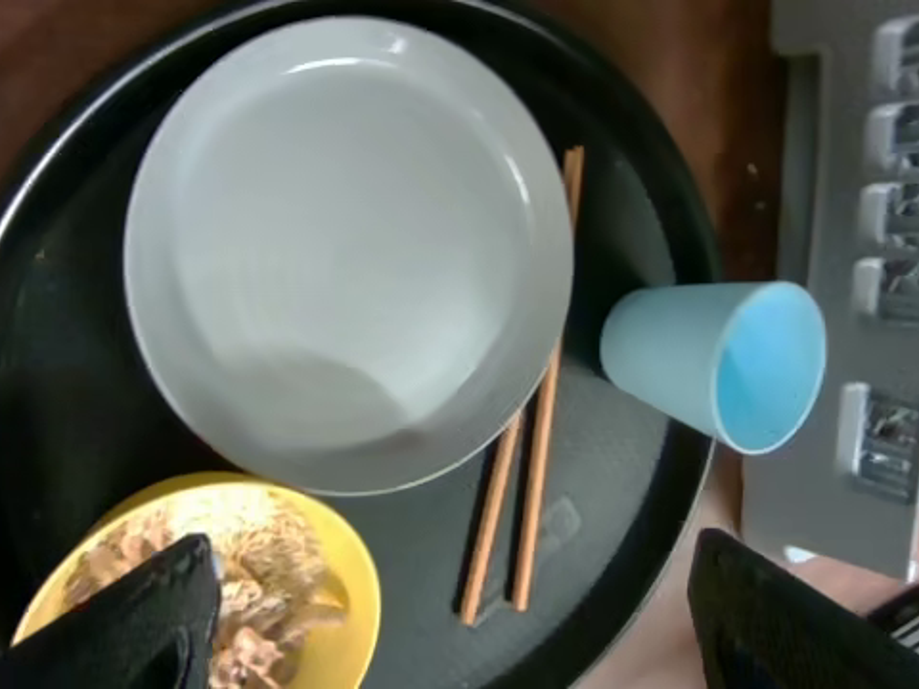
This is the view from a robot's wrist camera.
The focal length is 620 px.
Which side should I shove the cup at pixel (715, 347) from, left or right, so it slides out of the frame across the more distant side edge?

Right

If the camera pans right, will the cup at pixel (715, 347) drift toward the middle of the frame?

Yes

